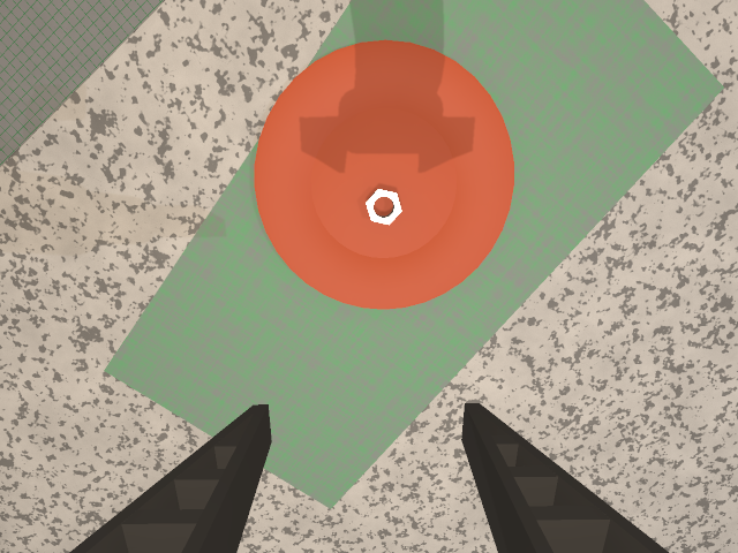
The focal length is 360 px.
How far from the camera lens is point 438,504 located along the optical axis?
1.550 ft

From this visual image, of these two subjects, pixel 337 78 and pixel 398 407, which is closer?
pixel 337 78

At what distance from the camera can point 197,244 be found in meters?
0.383

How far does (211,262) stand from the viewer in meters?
0.388

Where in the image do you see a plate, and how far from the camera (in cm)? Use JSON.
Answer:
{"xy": [388, 144], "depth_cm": 35.6}

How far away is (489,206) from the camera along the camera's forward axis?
14.33 inches

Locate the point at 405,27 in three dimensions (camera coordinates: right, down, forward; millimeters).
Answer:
(34, -233, 334)

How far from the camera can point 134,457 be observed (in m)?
0.450

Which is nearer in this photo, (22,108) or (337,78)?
(337,78)

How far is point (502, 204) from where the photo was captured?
36.2 cm

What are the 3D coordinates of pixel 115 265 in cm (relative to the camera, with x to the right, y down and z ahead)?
(-27.5, -1.2, 38.8)

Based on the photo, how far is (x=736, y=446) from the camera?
0.454 metres

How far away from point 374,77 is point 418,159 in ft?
0.280

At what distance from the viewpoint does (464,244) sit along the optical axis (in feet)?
1.228

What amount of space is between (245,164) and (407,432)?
364 millimetres

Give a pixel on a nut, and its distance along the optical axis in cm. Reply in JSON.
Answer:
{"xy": [394, 210], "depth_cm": 35.5}

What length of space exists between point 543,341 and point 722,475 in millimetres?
319

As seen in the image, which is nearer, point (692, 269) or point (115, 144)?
point (115, 144)

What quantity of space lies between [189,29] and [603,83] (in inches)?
15.67
